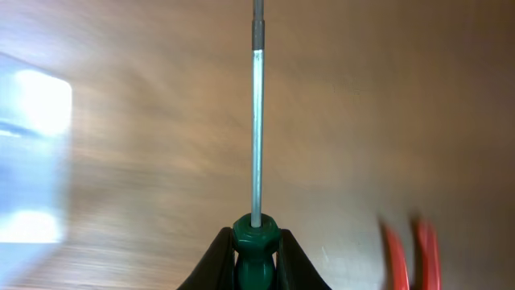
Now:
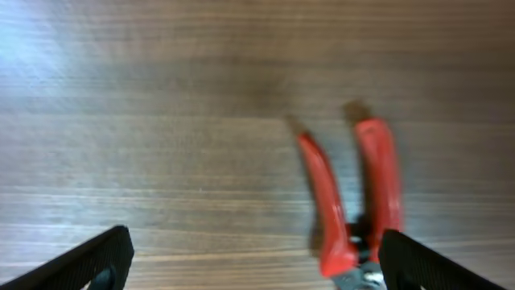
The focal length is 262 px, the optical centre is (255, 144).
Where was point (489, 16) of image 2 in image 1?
[480, 175]
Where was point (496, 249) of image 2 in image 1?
out of view
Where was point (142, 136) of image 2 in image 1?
[298, 218]
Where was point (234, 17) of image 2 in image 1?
[358, 164]
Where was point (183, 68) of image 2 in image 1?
[328, 185]
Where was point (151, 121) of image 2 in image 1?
[305, 210]
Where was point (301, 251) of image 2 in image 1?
out of view
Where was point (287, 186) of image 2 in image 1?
[372, 255]
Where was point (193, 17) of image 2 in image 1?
[338, 162]
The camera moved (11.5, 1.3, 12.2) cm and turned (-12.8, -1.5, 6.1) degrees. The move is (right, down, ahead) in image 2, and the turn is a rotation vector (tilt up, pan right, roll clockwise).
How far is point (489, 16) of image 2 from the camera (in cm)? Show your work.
In image 1: (480, 175)
Lens distortion: small
Corrected for the turn = (480, 175) rotated by (12.8, 1.5, -6.1) degrees = (493, 91)
Disparity in y = 91 − 16 = 75 px
Pixels from centre = 91 − 144 = -53 px
Depth = (focal length × move down − pixels from centre × move ahead) / disparity = (262 × 1.3 − (-53) × 12.2) / 75 = (340.6 − (-646.6)) / 75 = 987.2 / 75 = 13.2 cm
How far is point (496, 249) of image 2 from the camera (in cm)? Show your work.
In image 1: out of view, so can't triangulate
Depth ≈ 17.7 cm
